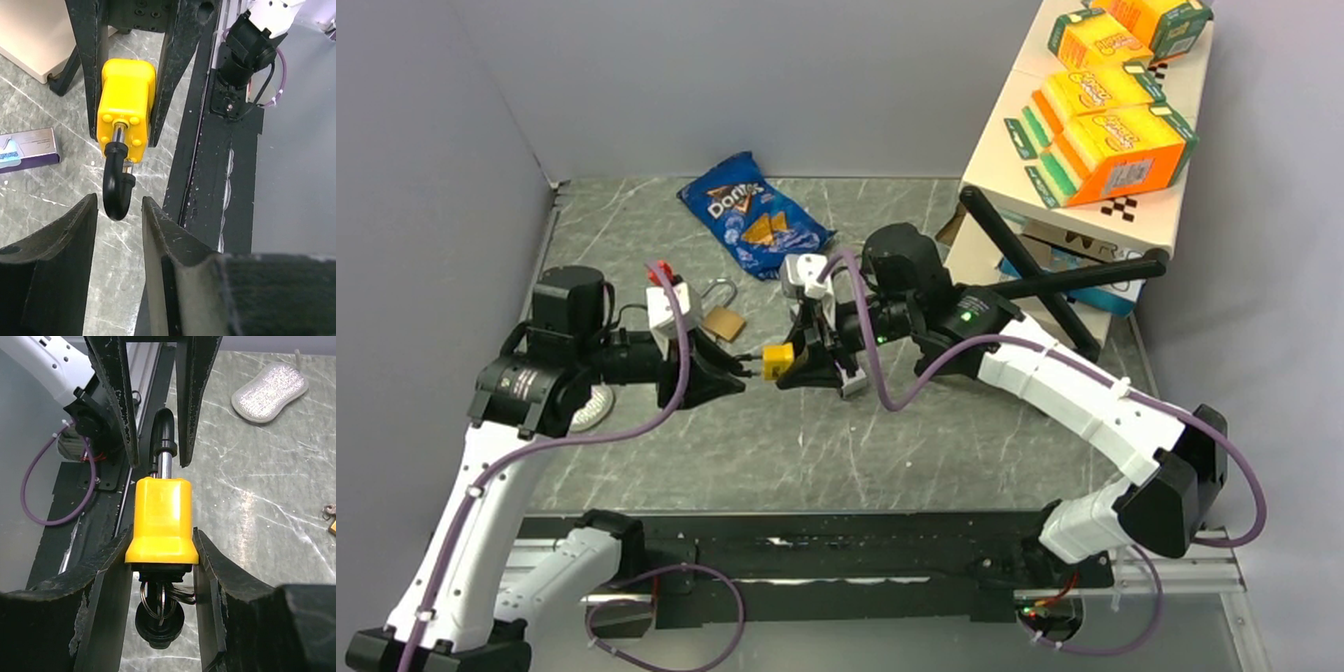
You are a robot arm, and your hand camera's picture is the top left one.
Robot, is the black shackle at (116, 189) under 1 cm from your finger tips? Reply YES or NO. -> NO.
